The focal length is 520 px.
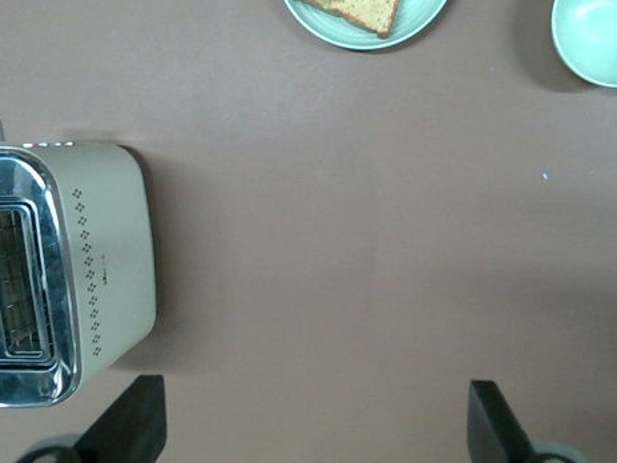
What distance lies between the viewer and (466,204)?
58.3 centimetres

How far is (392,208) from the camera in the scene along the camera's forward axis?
0.60 meters

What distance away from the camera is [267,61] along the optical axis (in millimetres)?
594

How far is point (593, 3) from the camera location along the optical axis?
50.3 cm

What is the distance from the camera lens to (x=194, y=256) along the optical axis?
65.7 cm

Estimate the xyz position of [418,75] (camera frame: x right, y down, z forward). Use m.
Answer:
(0.123, -0.176, 0.565)

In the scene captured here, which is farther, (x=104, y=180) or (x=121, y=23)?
(x=121, y=23)

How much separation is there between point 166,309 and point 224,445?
7.77 inches

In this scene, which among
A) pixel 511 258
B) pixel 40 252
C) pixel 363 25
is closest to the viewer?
pixel 40 252

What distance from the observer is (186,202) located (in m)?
0.65

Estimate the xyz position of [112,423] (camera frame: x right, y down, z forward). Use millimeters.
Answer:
(-47, 46, 129)

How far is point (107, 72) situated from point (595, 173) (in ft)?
1.91

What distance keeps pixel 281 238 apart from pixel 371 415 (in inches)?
9.92

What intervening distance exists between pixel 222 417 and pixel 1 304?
0.31 meters

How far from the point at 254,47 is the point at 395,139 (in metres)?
0.19

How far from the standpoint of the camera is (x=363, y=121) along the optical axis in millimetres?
587

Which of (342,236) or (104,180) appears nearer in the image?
(104,180)

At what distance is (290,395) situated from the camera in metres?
0.67

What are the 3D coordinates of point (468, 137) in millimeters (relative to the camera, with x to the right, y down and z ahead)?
(182, -106, 568)

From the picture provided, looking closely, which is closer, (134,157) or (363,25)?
(363,25)

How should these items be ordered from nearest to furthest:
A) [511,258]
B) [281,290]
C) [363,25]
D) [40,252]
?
[40,252] → [363,25] → [511,258] → [281,290]

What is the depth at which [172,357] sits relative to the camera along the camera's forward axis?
2.264 feet

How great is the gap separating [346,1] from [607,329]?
476 millimetres
